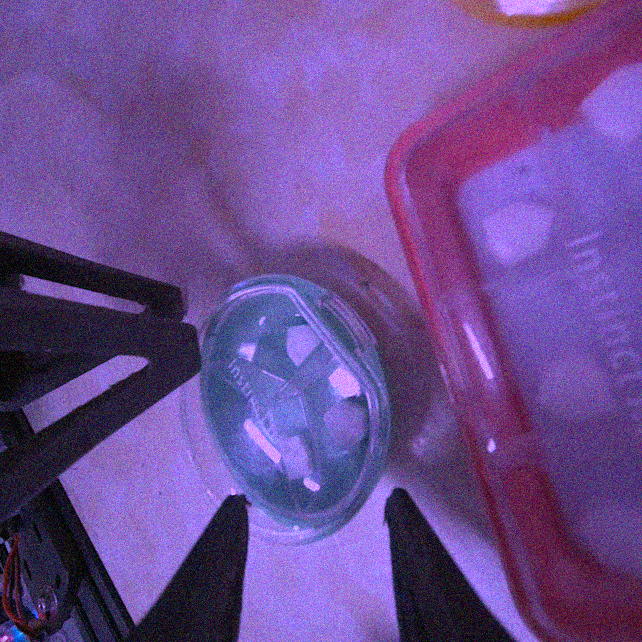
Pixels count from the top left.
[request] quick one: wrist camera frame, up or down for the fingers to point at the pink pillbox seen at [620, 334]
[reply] Up
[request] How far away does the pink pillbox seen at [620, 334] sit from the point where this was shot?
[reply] 8.1 cm
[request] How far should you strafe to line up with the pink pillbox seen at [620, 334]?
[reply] Right by 6.8 cm
